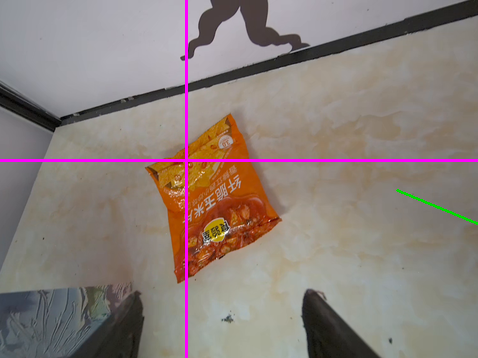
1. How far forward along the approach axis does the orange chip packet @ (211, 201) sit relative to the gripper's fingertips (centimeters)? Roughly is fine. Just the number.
16
